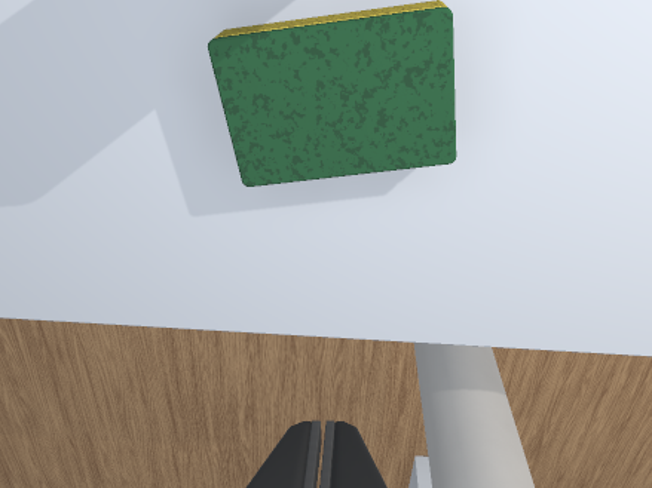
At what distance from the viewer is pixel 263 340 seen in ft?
4.274

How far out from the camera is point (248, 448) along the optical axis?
1.498m

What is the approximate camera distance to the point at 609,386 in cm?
132.1

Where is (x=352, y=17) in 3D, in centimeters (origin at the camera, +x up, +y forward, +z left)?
(10.3, 25.8, -1.3)

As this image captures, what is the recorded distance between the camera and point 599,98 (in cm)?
28.7

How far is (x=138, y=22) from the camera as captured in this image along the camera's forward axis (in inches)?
11.18

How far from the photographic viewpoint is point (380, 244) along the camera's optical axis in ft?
1.106

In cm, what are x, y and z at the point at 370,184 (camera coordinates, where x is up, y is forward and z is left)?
(3.4, 31.8, -2.6)

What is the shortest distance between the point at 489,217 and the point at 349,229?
0.084m

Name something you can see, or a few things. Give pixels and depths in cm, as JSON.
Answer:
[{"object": "sponge", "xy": [339, 94], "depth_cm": 26.4}]

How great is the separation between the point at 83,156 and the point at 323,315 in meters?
0.171

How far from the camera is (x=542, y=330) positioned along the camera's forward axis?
0.363 m

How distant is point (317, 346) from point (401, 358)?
0.208 meters

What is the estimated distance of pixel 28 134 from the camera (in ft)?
1.036
